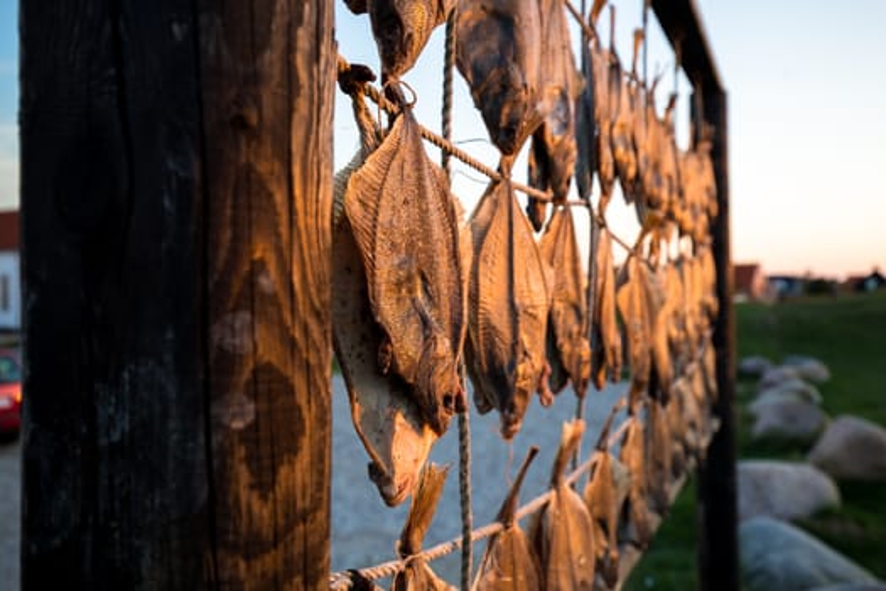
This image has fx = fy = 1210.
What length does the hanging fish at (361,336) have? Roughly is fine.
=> 32 centimetres.
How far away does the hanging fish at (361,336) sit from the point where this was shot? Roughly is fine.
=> 88 centimetres.
